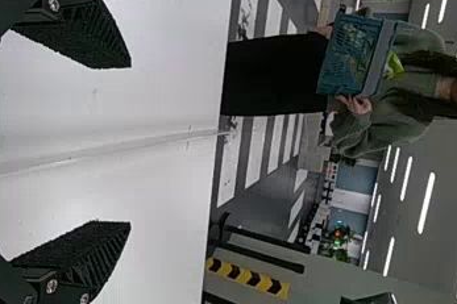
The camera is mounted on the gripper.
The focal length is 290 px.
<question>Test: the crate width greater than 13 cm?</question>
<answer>yes</answer>
